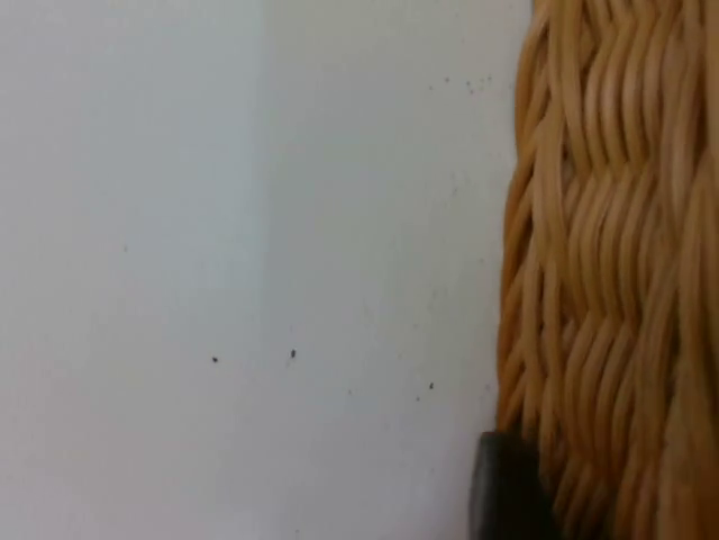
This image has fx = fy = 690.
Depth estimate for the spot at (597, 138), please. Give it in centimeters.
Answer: 12.4 cm.
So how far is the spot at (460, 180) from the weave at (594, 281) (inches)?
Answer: 1.3 in.
